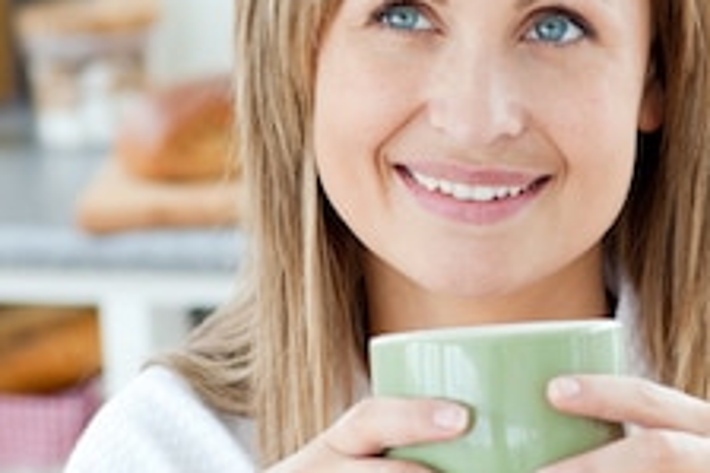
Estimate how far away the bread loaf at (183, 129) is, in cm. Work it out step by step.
Opposite edges: (113, 147), (238, 147)
True size ≈ 10.9 cm
Apparent size = 238 − 113 = 125 px
Focal length ≈ 3190 px
Distance from the camera = focal length × true size ÷ apparent size = 3190 × 10.9 ÷ 125 = 278.2 cm
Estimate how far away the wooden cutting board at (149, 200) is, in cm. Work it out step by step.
Opposite edges: (79, 196), (242, 196)
True size ≈ 13.7 cm
Apparent size = 242 − 79 = 163 px
Distance from the camera = focal length × true size ÷ apparent size = 3190 × 13.7 ÷ 163 = 268.1 cm
